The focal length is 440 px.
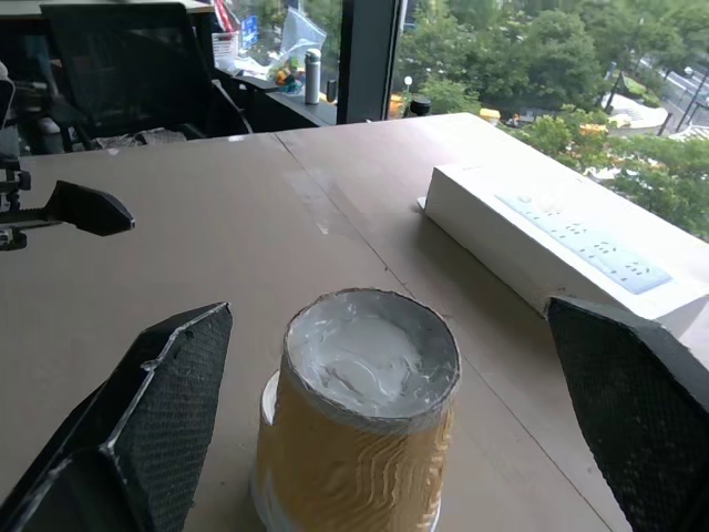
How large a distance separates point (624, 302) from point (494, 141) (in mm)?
487

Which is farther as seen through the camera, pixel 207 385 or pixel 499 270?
pixel 499 270

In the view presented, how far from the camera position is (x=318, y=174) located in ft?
1.92

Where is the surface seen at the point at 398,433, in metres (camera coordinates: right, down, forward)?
(0.016, 0.055, 0.144)

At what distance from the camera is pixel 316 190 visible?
55.2cm

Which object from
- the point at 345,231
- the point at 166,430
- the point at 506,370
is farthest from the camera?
the point at 345,231

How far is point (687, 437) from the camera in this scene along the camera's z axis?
0.06m

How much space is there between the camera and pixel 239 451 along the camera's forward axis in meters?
0.27

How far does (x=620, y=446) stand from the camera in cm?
7.4

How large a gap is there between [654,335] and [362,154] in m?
0.61

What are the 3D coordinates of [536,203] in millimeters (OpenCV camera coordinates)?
(180, -60, 418)

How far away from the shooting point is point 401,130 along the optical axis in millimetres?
757

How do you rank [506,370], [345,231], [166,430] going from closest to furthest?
[166,430], [506,370], [345,231]

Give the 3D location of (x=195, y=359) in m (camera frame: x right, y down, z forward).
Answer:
(-0.029, 0.018, 0.082)

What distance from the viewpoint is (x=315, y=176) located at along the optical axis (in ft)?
1.91

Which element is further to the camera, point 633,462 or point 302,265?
point 302,265

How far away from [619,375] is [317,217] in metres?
0.44

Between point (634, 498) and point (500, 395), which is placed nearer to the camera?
point (634, 498)

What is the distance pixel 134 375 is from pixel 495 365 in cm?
31.6

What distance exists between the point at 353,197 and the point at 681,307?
34.6cm

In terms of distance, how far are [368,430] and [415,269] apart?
29.6cm

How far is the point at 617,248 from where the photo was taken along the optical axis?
0.36m

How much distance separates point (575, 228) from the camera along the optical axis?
38.4 centimetres
